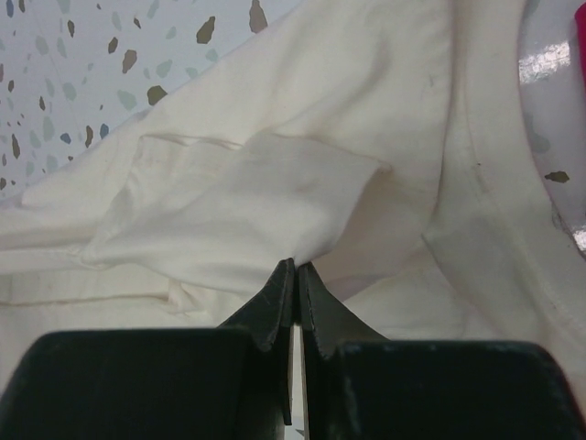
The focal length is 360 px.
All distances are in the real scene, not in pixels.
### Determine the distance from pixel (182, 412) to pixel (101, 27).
12.9 inches

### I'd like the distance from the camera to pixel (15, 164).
14.7 inches

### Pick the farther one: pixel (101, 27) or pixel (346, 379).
Pixel (101, 27)

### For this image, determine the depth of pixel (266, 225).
6.8 inches

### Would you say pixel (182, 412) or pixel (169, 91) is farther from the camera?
Pixel (169, 91)

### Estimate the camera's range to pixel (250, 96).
8.4 inches

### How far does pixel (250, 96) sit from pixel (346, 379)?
8.1 inches

